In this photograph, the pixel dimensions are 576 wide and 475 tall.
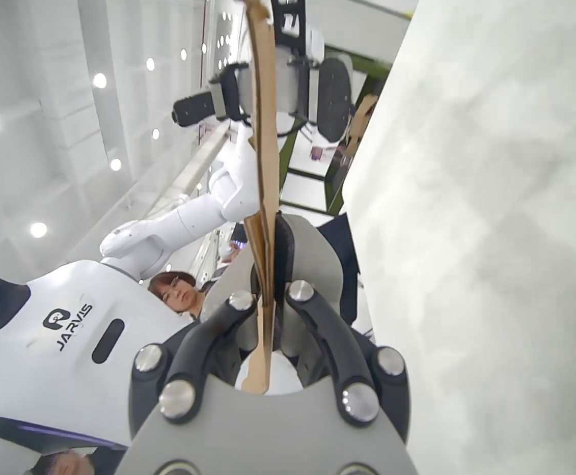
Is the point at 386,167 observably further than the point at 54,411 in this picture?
Yes

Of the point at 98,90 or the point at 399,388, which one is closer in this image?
the point at 399,388

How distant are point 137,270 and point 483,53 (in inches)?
26.94

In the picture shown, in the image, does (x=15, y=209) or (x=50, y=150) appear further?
(x=50, y=150)

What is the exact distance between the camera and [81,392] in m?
0.307

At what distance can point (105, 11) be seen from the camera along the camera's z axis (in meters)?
3.612

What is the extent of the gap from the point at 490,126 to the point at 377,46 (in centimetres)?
138.8

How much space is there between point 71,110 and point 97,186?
1409 millimetres

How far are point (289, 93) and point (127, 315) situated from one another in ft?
1.366

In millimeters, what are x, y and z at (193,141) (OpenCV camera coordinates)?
(-2717, -2738, 6659)

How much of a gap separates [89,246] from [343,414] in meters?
5.898

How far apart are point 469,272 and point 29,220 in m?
5.593

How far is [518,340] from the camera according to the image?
17.4 centimetres

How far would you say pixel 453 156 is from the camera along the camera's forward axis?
27.8 cm

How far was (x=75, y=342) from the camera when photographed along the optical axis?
31.7 centimetres

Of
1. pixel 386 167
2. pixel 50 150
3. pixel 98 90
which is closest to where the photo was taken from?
pixel 386 167

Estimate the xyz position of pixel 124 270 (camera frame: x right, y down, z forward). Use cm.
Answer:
(-35.2, 6.9, 49.7)

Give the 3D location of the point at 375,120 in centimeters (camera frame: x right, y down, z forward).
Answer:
(19.1, -26.1, 53.1)

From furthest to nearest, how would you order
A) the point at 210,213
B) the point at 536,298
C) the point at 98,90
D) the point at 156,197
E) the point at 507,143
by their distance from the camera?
the point at 156,197 > the point at 98,90 > the point at 210,213 > the point at 507,143 > the point at 536,298

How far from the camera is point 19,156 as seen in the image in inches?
129.90

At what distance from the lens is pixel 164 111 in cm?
558.4

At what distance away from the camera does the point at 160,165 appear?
5.788 m

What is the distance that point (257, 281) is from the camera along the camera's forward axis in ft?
0.331
